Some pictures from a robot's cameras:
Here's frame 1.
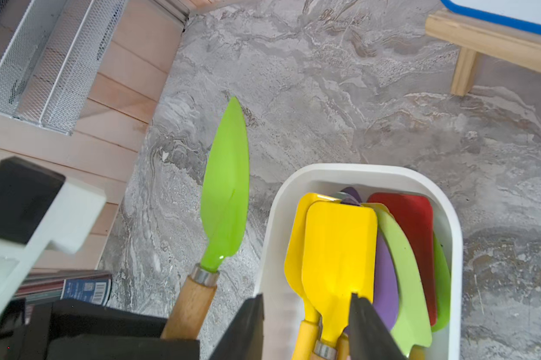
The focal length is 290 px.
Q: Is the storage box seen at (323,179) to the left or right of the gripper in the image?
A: Right.
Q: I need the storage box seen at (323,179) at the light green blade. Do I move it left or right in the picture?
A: Left.
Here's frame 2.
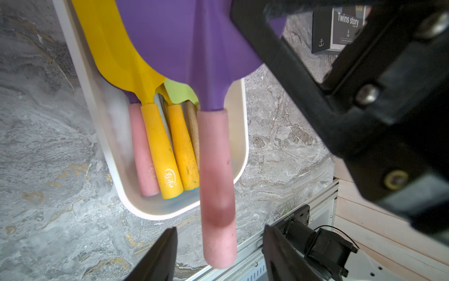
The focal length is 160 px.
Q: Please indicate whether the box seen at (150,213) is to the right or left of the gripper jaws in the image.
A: Left.
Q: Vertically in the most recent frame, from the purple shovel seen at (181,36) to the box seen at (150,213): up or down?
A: Down.
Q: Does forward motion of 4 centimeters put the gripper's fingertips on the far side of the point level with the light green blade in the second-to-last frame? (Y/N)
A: N.
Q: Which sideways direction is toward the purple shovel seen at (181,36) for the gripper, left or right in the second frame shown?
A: Left.
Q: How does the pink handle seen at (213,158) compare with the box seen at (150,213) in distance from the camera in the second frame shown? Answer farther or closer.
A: Closer.
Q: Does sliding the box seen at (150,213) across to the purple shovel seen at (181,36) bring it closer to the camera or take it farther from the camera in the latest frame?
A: Closer.
